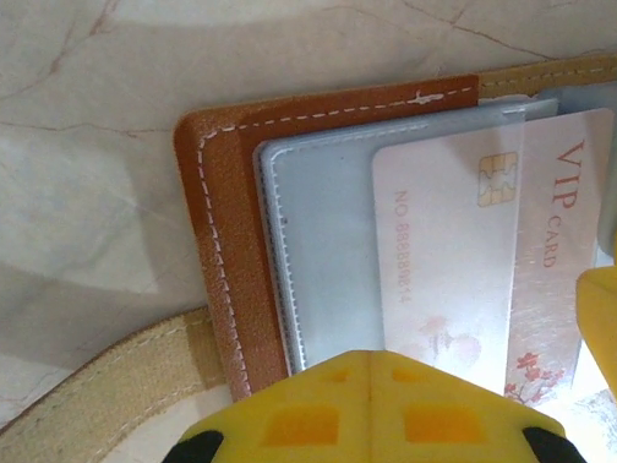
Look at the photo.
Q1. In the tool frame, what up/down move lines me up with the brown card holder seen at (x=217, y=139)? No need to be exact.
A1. 0.05 metres up

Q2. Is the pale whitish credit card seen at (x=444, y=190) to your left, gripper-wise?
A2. no

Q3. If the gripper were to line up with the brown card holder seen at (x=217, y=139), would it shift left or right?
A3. left

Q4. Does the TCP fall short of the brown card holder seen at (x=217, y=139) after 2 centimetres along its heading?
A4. no

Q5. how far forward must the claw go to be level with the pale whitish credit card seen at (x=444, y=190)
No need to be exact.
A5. 0.02 metres

